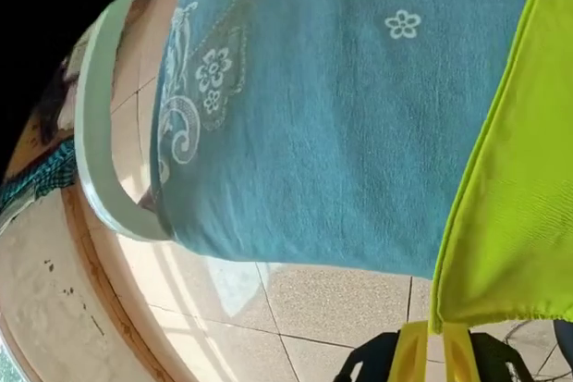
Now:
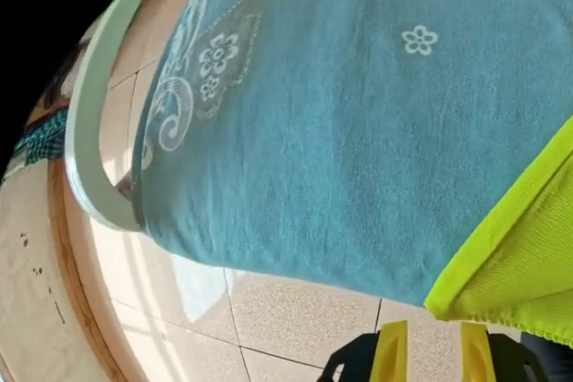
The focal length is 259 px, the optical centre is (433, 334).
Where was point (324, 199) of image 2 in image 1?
[336, 188]
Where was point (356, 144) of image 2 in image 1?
[358, 133]
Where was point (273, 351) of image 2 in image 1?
[311, 337]
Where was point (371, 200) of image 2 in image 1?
[380, 183]
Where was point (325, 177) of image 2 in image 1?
[334, 167]
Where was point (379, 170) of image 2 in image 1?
[383, 155]
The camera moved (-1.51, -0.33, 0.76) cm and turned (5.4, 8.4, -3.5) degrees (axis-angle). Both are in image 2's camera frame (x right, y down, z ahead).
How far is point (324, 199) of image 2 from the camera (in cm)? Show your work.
In image 1: (336, 188)
Lens distortion: too large to triangulate
Depth ≈ 17.3 cm
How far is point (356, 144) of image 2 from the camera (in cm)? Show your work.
In image 1: (358, 133)
Lens distortion: too large to triangulate
Depth ≈ 14.9 cm
